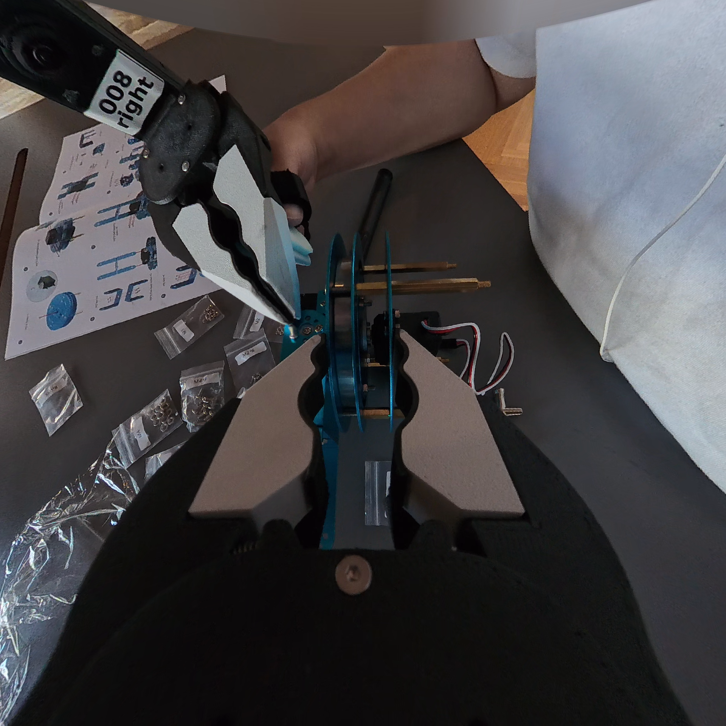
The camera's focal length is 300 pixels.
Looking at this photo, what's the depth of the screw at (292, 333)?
16 cm, roughly.

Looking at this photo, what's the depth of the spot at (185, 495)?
7 cm, roughly.

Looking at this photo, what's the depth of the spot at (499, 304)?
25 cm, roughly.

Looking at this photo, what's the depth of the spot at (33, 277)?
36 cm, roughly.

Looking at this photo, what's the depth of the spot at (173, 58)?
54 cm, roughly.

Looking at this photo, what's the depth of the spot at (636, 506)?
18 cm, roughly.

